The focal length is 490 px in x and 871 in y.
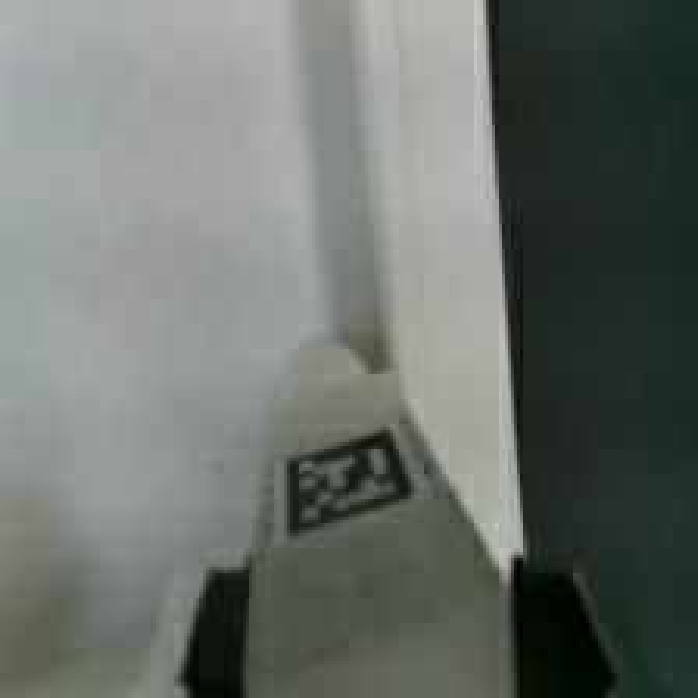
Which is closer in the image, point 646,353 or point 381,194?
point 381,194

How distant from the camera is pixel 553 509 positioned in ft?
0.529

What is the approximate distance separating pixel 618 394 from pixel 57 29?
174 millimetres

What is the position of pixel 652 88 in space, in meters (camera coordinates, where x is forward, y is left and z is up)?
(0.148, -0.090, 0.043)

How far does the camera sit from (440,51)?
0.113m

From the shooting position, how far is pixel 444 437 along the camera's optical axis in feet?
0.408

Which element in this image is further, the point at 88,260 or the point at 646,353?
the point at 646,353

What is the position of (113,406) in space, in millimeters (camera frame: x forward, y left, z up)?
(139, 68, -10)

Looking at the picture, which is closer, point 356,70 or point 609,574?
point 356,70

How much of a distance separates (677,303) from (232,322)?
0.457 feet

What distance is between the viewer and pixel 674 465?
164 millimetres

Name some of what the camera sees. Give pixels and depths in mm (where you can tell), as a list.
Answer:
- leg (359,500)
- panel (157,282): 137 mm

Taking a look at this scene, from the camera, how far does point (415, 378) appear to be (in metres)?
0.122

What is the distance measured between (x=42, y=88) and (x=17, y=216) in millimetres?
20

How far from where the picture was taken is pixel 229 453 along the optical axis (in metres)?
0.145

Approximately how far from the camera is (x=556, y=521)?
0.162m

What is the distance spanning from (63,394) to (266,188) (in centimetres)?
6.5

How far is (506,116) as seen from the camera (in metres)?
0.144
